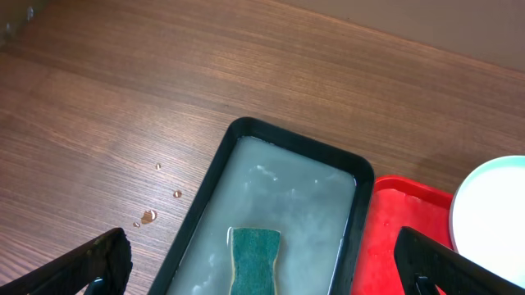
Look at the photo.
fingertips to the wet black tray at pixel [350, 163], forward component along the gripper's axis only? about 22.6 centimetres
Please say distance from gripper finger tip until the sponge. about 20.8 centimetres
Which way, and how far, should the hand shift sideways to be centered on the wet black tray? right: 11.3 centimetres
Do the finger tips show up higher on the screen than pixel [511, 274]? yes
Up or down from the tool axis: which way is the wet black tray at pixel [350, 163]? down
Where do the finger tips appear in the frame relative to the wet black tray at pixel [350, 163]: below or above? below
